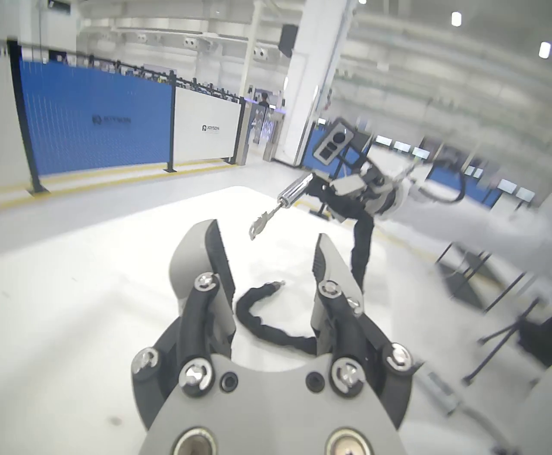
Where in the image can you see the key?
(261, 221)

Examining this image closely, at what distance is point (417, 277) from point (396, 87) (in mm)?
3895

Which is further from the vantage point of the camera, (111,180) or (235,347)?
(111,180)

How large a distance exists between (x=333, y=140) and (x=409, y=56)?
522.3 cm

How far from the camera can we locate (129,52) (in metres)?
4.898

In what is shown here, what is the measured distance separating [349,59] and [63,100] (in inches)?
185.27

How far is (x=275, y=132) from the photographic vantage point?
13.902 ft

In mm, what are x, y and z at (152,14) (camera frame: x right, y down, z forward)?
(-2830, -5246, 4421)

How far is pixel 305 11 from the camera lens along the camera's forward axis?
10.267ft

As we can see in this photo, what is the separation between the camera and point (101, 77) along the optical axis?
5.181ft

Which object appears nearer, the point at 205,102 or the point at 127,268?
the point at 127,268

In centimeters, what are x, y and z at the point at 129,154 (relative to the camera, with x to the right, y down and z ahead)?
(-150.5, -84.6, 212.2)

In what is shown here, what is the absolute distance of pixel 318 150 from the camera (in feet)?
1.078

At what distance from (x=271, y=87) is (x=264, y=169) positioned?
2.025 m

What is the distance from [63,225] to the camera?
54.40 inches

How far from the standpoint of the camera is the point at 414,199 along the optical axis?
337 mm

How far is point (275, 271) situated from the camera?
1.382ft

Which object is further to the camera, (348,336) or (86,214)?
(86,214)
